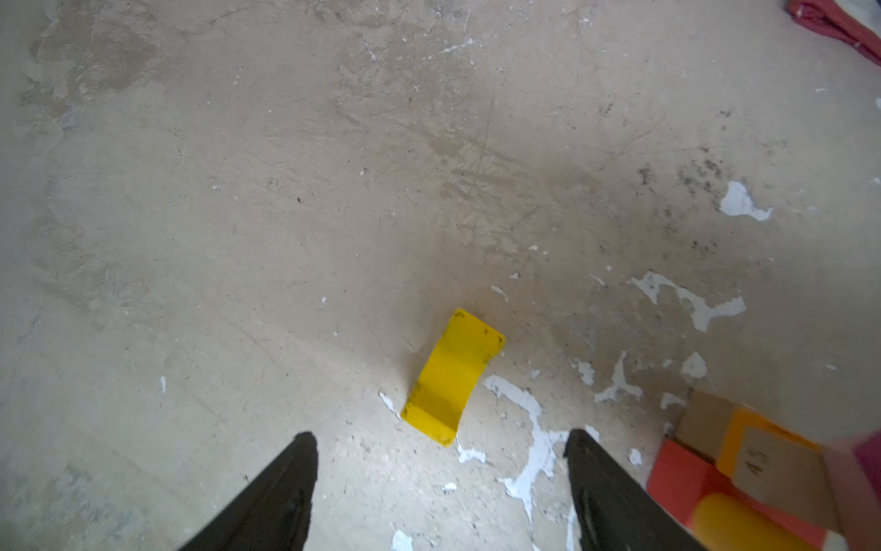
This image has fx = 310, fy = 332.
width across the yellow block at <453, 377> - 2.9 centimeters.
the tower at <739, 476> camera distance - 12.9 centimeters.
